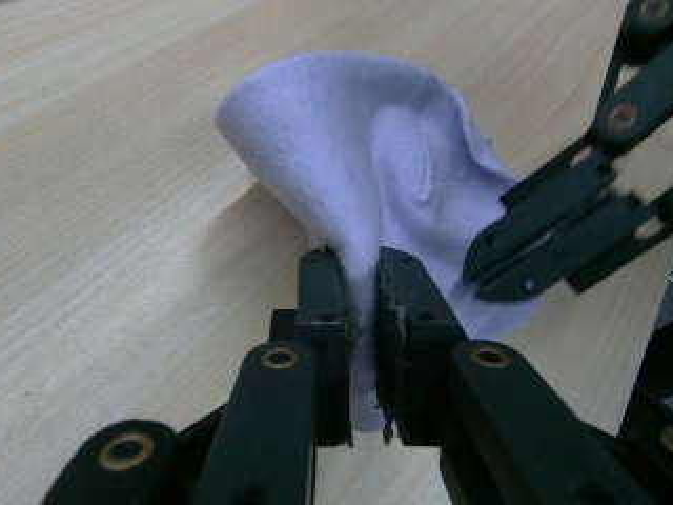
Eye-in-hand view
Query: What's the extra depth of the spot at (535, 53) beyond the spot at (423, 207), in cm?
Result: about 11.1 cm
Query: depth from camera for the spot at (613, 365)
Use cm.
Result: about 15.7 cm
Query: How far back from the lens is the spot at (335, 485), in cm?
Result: about 11.1 cm
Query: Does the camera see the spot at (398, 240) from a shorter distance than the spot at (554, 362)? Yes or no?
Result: yes
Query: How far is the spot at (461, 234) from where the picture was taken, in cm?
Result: about 12.6 cm
